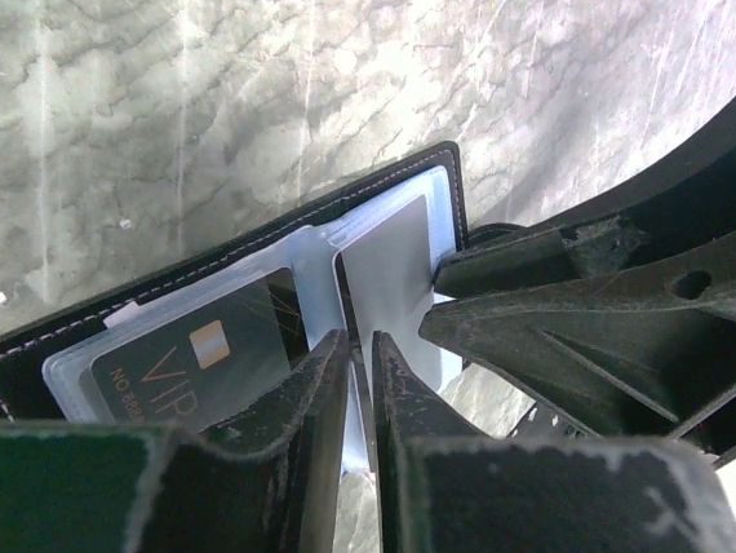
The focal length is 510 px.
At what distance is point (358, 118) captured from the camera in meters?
0.155

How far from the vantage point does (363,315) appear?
16.0cm

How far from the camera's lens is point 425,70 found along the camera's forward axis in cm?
16.9

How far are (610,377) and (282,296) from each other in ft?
0.324

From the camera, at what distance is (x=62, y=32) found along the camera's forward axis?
9.9cm

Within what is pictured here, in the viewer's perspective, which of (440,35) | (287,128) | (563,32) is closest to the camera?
(287,128)

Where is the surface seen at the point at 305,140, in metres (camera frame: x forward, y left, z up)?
(0.144, 0.018, 0.039)

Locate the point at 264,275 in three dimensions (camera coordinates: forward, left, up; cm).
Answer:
(13.8, 2.8, 0.0)

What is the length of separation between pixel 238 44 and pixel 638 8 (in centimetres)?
24.3

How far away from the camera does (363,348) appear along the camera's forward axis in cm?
16.2

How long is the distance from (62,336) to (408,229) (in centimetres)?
10.4

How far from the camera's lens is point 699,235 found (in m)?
0.153

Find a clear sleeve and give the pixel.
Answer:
(354, 423)

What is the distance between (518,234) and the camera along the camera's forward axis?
0.570 feet

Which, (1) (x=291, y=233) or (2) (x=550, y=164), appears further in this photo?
(2) (x=550, y=164)

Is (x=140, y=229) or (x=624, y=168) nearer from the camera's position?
(x=140, y=229)

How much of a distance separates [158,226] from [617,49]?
0.254 metres

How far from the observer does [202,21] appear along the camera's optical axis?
0.116 m
